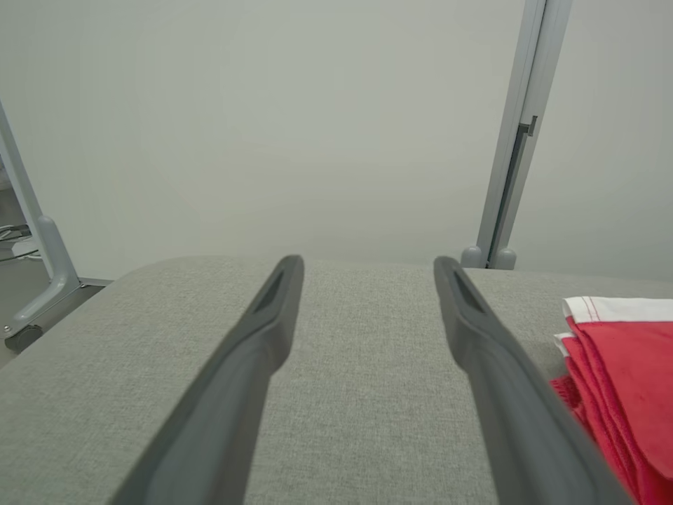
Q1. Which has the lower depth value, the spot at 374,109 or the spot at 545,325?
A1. the spot at 545,325

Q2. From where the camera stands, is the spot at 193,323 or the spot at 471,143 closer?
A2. the spot at 193,323

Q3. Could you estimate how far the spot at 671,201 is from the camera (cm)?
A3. 55.2 centimetres

